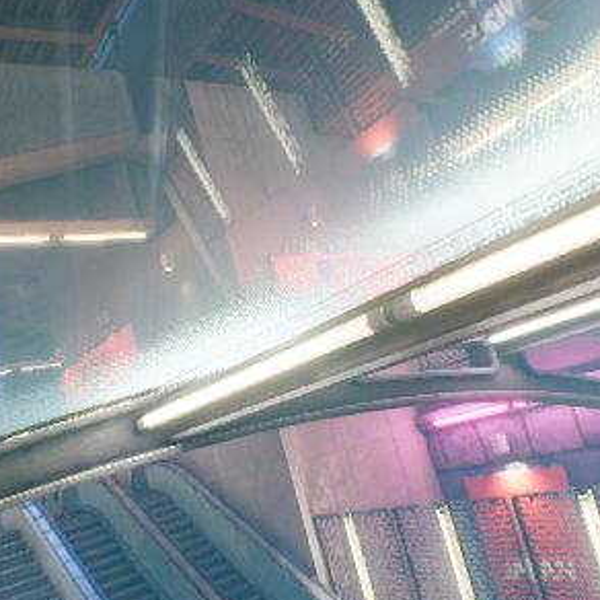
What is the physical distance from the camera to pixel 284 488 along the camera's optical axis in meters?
13.8

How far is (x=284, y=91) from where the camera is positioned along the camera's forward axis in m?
18.2

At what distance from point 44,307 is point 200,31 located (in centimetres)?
1539

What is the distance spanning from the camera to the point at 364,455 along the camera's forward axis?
14979 mm

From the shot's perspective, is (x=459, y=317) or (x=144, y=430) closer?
(x=459, y=317)

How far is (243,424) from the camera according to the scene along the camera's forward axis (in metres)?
4.56

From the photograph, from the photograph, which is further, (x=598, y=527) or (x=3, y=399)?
(x=3, y=399)

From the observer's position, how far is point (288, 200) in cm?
1618

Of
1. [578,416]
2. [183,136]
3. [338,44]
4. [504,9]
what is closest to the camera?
[578,416]

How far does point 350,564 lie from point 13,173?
35.3ft

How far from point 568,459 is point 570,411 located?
1003 mm

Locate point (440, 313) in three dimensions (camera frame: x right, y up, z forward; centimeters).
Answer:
(52, -6, 250)

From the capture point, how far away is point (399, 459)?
15.6m

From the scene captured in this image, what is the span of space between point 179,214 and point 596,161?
82.7ft

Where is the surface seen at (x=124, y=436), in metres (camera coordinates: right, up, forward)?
(-1.11, -0.87, 4.01)

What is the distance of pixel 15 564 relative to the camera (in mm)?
13275

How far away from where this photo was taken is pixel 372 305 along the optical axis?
2657mm

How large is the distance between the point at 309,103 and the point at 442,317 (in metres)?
15.9

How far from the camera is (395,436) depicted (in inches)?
620

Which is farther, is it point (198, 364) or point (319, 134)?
point (319, 134)

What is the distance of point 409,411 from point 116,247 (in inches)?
379

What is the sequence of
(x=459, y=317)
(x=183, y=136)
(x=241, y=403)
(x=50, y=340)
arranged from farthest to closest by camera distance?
(x=50, y=340)
(x=183, y=136)
(x=241, y=403)
(x=459, y=317)

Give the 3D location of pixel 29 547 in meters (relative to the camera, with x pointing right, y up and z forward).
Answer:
(-5.96, -5.48, 13.83)
